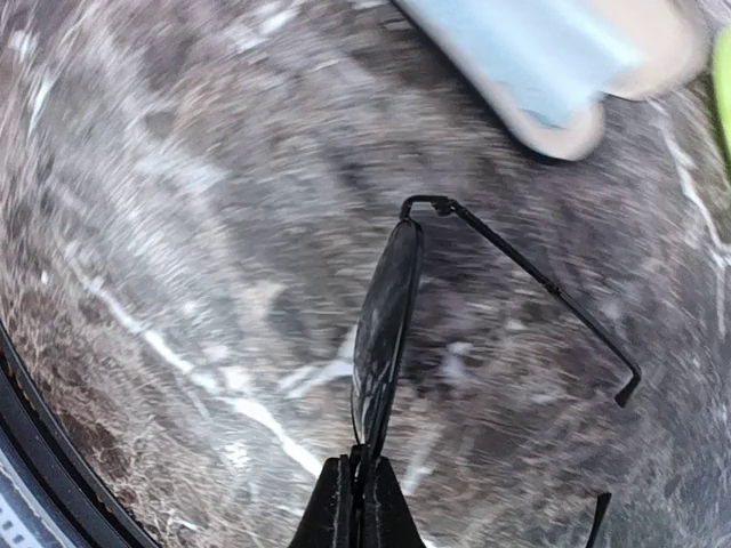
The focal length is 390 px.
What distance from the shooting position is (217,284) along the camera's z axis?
0.473ft

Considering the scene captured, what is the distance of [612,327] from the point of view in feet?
0.495

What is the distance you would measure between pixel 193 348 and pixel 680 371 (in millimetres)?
238

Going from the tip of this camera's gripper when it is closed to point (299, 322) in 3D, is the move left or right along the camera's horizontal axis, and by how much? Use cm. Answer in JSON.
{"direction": "left", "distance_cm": 2.1}

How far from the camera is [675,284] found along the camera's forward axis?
0.497 ft

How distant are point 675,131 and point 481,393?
0.559ft

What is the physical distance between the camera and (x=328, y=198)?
14.4 cm

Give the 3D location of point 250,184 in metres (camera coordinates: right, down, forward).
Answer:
(-0.040, -0.034, 0.143)

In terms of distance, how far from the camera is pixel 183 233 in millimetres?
143

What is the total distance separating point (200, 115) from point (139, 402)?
12.3 centimetres

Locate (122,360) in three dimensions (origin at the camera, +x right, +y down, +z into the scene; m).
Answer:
(-0.098, 0.036, 0.144)

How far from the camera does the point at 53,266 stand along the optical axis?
14.1 centimetres

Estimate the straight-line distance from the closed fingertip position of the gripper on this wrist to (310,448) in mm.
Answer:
60

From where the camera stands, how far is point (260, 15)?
14.0 cm

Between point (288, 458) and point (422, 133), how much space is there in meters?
0.141

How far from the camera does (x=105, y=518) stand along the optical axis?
0.479 ft

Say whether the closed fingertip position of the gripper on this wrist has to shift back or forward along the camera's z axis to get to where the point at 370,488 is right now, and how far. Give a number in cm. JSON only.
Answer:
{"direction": "back", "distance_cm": 1.7}

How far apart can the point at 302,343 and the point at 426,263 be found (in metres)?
0.056

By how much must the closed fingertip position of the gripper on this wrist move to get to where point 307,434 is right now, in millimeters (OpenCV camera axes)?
(-19, 12, 54)

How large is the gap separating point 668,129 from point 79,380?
314mm

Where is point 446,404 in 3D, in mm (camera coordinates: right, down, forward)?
(37, 52, 149)

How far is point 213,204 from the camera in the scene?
0.469ft
